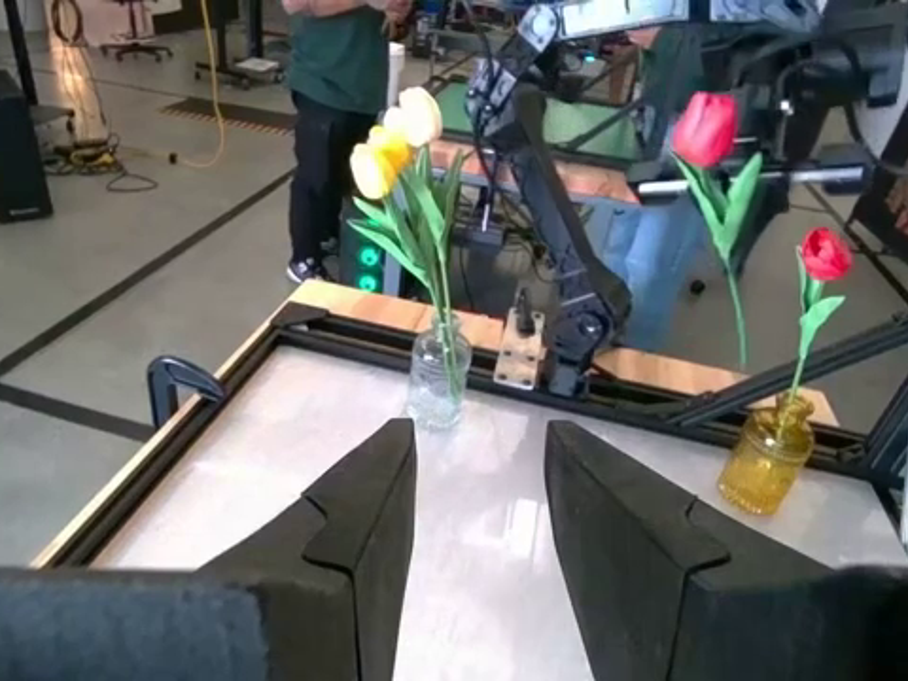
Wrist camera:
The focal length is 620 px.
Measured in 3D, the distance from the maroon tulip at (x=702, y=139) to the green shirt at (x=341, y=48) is 164 cm.
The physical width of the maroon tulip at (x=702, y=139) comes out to 4 cm.
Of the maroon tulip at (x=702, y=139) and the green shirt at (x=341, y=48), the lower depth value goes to the maroon tulip.
